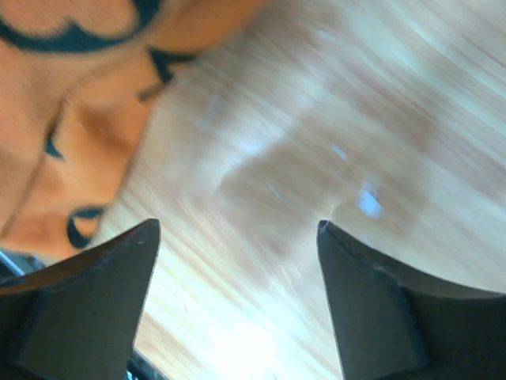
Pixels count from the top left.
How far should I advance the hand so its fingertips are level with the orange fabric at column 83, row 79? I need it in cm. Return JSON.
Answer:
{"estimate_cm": 3.3}
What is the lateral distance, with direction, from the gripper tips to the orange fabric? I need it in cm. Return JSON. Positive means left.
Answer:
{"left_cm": 6.2}
